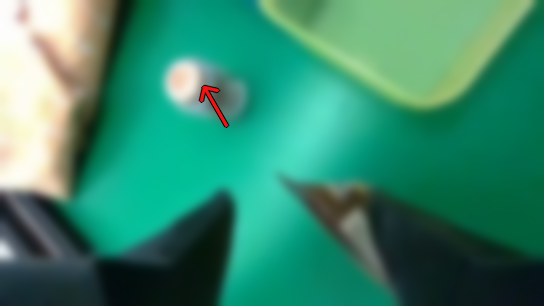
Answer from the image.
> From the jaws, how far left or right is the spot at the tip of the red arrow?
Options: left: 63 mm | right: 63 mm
left: 63 mm
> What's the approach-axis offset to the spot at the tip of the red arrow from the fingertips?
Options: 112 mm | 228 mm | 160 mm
112 mm
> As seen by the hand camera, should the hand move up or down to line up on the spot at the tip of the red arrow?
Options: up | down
up
